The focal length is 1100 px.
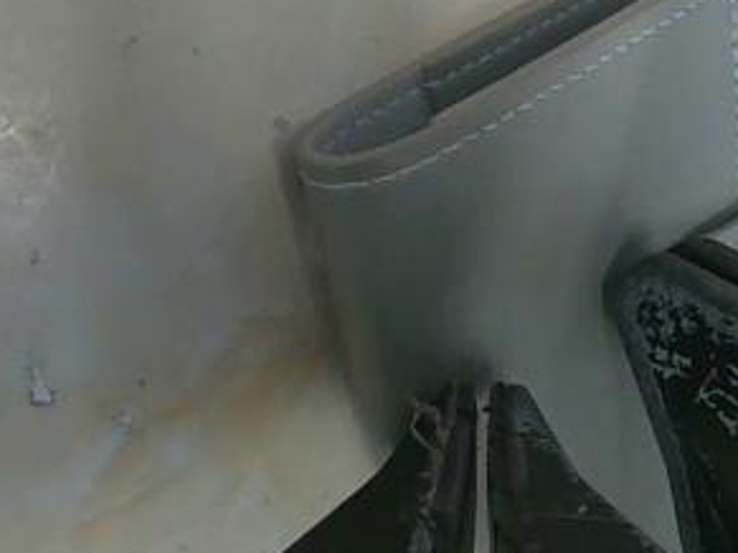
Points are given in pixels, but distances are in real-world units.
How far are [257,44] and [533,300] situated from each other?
0.05m

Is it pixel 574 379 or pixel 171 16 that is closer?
pixel 171 16

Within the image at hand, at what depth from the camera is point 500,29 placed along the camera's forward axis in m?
0.14

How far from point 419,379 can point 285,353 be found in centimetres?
1.8

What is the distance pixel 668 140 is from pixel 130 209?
7.6 centimetres

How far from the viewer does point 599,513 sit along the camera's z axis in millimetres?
98

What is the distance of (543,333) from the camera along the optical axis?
5.99 inches

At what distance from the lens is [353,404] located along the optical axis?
0.15 metres

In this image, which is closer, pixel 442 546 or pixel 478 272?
pixel 442 546

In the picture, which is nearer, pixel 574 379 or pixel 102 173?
pixel 102 173

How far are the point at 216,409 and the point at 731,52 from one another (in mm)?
88

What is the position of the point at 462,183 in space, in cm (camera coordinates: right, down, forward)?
(1.2, -1.1, 13.5)

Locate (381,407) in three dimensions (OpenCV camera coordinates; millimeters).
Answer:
(2, 17, 145)

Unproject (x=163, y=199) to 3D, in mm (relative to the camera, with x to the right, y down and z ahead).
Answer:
(-23, -9, 125)

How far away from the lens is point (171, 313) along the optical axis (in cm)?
13.0

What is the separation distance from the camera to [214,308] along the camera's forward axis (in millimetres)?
133

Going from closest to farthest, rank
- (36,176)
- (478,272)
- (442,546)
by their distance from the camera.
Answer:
1. (442,546)
2. (36,176)
3. (478,272)

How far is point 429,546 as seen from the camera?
0.301 feet

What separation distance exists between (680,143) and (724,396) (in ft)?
0.12

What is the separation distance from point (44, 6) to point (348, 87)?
3.9 centimetres

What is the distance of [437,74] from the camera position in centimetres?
14.1

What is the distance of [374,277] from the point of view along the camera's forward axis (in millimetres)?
134

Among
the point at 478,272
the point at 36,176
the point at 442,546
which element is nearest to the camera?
the point at 442,546
